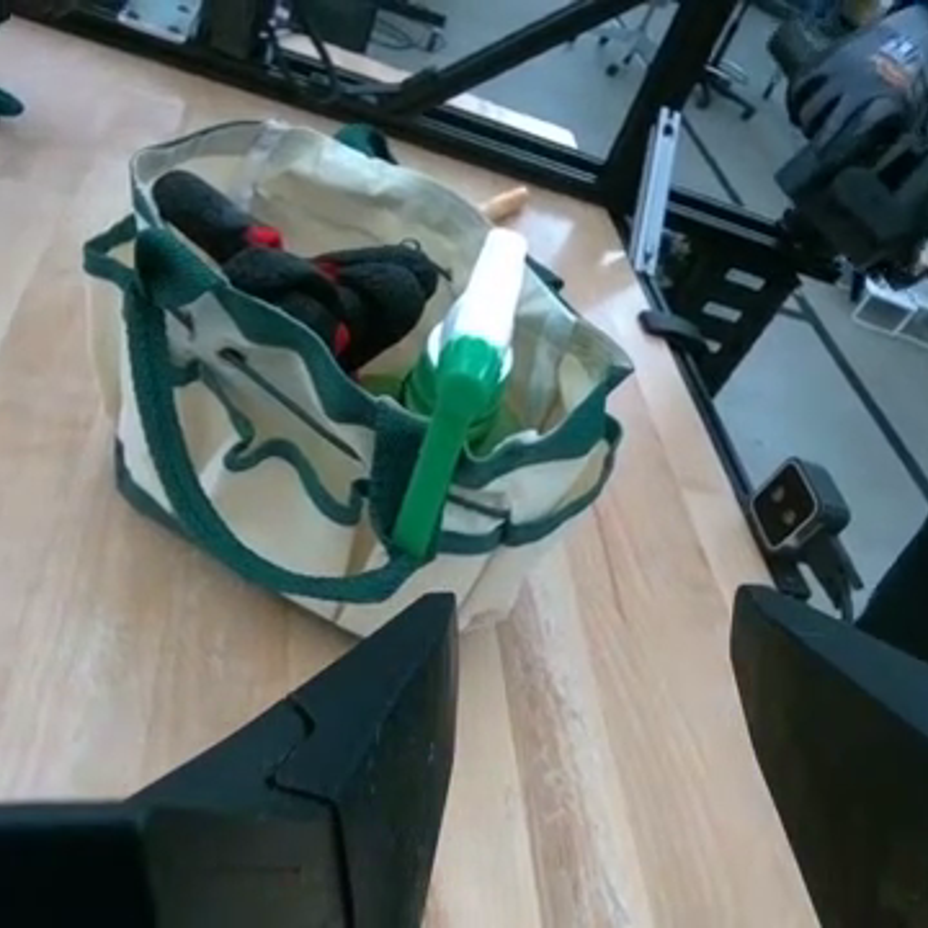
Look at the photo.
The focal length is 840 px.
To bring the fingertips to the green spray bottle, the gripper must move 2 centimetres left, 1 centimetre up and 10 centimetres forward.
